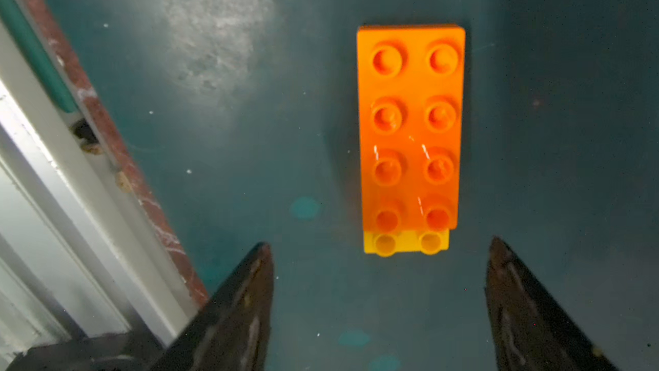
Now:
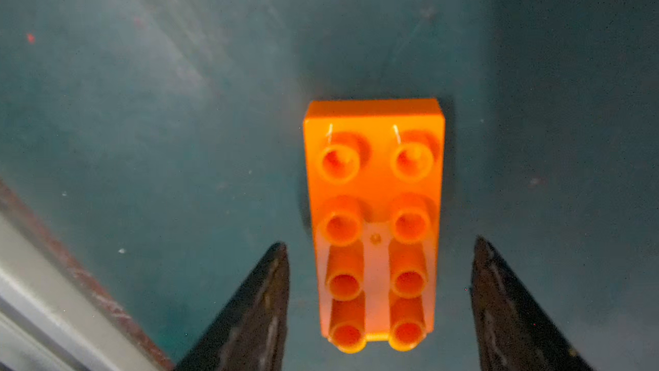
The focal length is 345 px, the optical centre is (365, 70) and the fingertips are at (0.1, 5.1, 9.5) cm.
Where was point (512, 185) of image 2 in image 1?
[519, 106]
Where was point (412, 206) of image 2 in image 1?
[441, 101]
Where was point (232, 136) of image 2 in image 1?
[293, 58]
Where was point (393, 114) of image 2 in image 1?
[425, 28]
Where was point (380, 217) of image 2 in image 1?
[415, 117]
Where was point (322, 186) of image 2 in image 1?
[370, 81]
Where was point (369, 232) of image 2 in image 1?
[406, 131]
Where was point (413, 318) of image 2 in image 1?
[444, 200]
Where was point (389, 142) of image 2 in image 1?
[423, 47]
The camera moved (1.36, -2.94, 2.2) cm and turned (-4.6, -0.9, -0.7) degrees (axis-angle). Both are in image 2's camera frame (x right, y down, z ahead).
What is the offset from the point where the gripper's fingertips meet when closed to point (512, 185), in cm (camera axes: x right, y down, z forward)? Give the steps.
In image 1: (519, 106)
Lens distortion: small
With the camera's turn undone = (519, 106) rotated by (4.6, 0.9, 0.7) degrees = (524, 80)
Shift in y = 80 - 185 = -105 px
Pixels from centre = 80 - 70 = 10 px
Depth = (focal length * move down - pixels from centre * move ahead) / shift = (345 * (-2.94) - 10 * 2.2) / (-105) = (-1014.3 - 22) / (-105) = -1036.3 / (-105) = 9.9 cm
Right of the camera ~ 4.2 cm
Down from the camera ~ 3.0 cm
Offset = (right, down, depth) - fingertips = (4.2, 3.0, 9.9) - (0.1, 5.1, 9.5) = (4.1, -2.1, 0.4) cm
Between the fingers? maybe
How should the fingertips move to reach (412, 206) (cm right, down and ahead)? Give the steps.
In image 1: (441, 101)
Lens distortion: small
With the camera's turn undone = (441, 101) rotated by (4.6, 0.9, 0.7) degrees = (446, 74)
Shift in y = 74 - 206 = -132 px
Pixels from centre = 74 - 70 = 4 px
Depth = (focal length * move down - pixels from centre * move ahead) / shift = (345 * (-2.94) - 4 * 2.2) / (-132) = (-1014.3 - 8.8) / (-132) = -1023.1 / (-132) = 7.8 cm
Right of the camera ~ 1.0 cm
Down from the camera ~ 2.8 cm
Offset = (right, down, depth) - fingertips = (1.0, 2.8, 7.8) - (0.1, 5.1, 9.5) = (0.9, -2.3, -1.7) cm
Between the fingers? no
